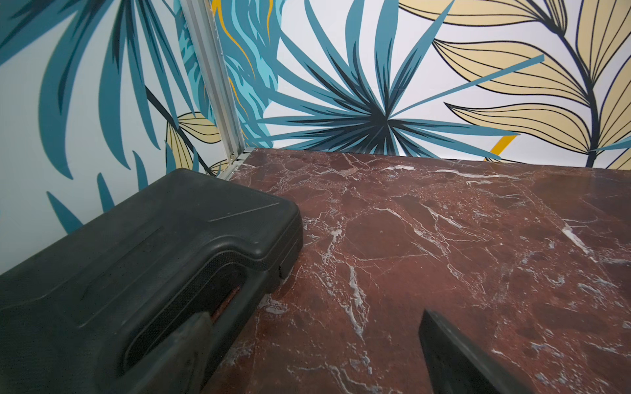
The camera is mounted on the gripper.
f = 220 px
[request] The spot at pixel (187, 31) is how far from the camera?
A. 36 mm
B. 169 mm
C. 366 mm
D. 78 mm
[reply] C
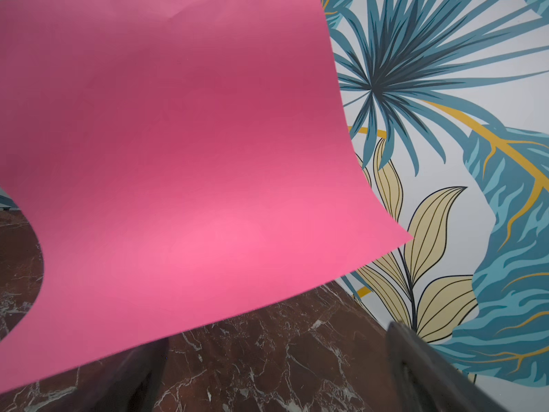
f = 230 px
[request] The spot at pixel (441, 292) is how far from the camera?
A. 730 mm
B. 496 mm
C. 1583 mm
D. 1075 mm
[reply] B
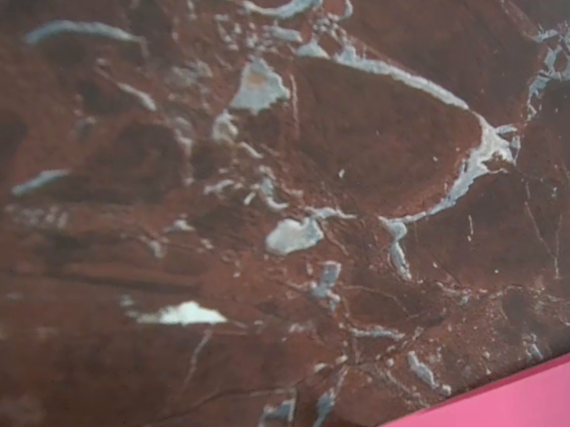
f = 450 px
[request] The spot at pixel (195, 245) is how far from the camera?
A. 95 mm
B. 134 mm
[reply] A
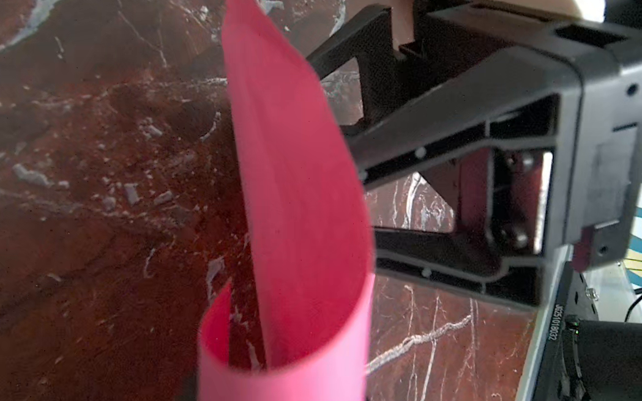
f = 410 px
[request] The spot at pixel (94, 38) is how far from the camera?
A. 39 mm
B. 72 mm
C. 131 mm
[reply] C
